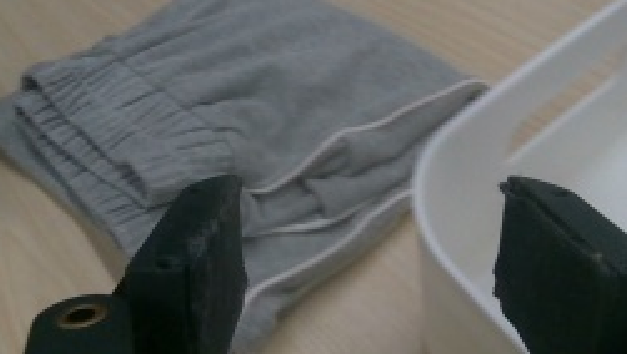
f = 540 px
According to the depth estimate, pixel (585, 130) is 0.225 m from the camera.
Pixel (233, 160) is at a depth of 0.243 m.
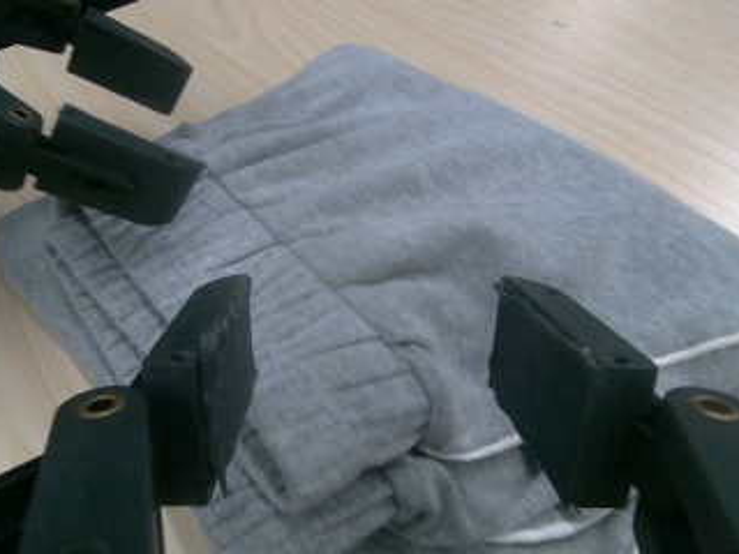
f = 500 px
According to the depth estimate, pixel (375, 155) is 0.186 m from the camera.
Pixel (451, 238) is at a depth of 0.154 m.
